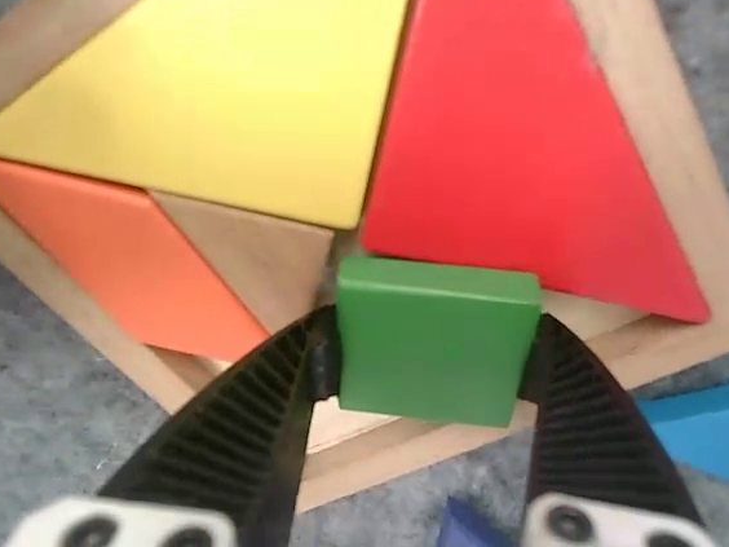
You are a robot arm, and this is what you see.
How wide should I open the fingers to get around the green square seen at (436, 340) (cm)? 3.5 cm
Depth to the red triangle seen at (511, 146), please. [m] 0.099 m
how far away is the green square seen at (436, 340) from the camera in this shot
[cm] 10.9 cm
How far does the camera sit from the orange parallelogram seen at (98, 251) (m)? 0.117 m
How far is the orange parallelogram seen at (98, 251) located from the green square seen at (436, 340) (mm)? 69 mm
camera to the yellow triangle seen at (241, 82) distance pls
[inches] 3.8 in
